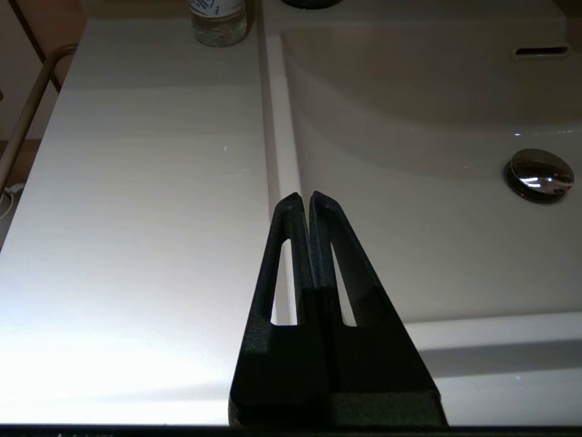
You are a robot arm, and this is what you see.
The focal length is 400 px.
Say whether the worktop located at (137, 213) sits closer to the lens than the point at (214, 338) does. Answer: nope
